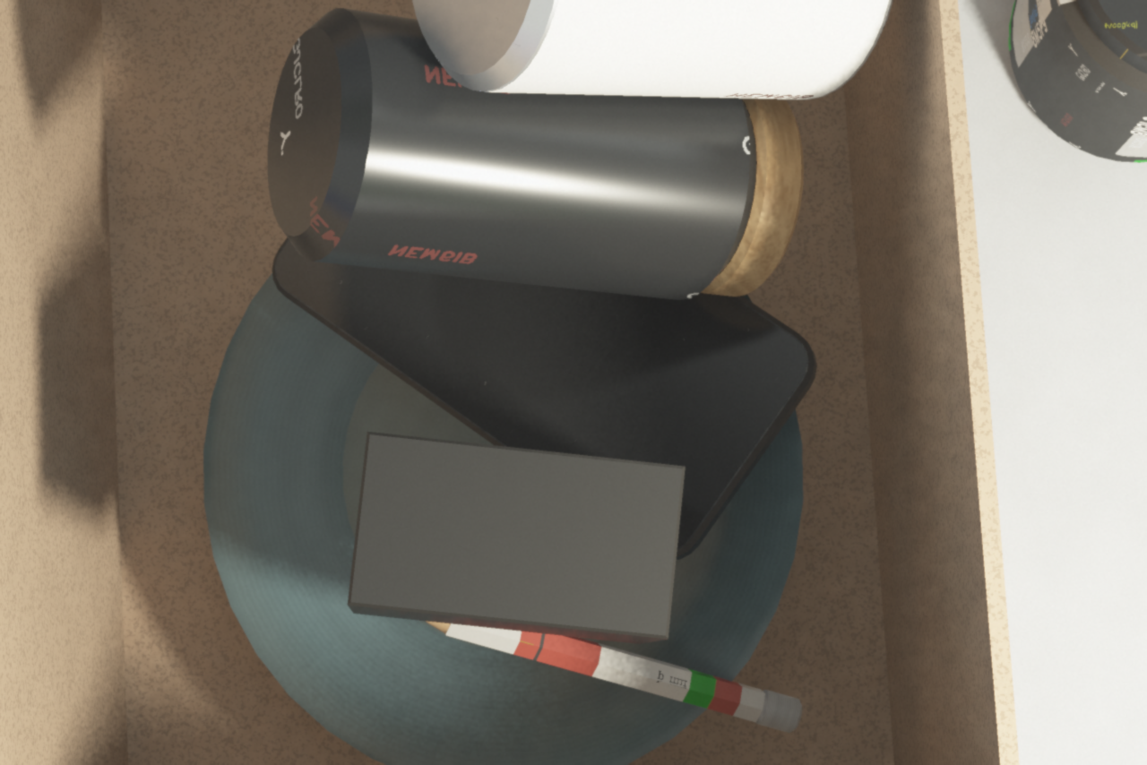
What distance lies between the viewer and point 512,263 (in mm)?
692

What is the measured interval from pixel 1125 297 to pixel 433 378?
25.0 cm

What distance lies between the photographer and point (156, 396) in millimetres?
865

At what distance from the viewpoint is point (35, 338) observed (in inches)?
29.04

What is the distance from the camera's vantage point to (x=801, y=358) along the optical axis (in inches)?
29.36

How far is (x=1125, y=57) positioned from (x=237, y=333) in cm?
28.6

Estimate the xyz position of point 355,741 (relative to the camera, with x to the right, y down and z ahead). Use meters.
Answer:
(-0.068, 0.111, 0.802)

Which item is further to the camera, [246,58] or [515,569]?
[246,58]

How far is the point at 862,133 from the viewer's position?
834 millimetres

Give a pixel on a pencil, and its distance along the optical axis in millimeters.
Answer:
(639, 674), 755 millimeters

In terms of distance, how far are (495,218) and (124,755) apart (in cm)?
26.4

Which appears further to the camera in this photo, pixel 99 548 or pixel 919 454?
pixel 99 548

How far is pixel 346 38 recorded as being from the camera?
0.67m

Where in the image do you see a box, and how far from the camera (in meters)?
[516, 539], 0.661 meters

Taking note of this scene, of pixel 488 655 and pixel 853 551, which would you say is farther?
pixel 853 551

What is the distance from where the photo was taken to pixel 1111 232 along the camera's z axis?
87.5cm

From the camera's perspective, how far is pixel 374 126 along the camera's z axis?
0.66m

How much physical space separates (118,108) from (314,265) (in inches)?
5.16

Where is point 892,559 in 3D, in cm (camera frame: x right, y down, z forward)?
(10.1, 5.6, 82.2)
